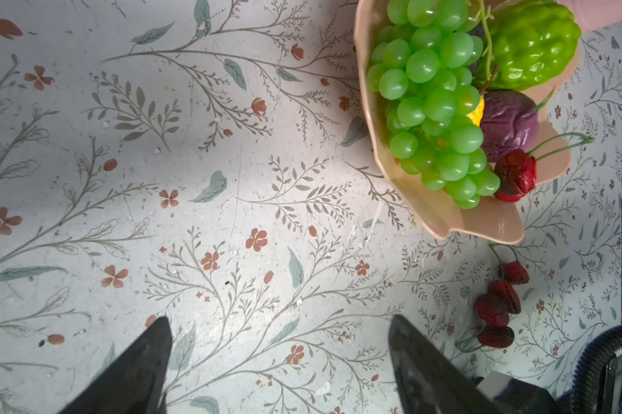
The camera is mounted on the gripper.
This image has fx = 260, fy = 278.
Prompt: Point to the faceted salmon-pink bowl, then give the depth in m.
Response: (x=471, y=222), 0.214 metres

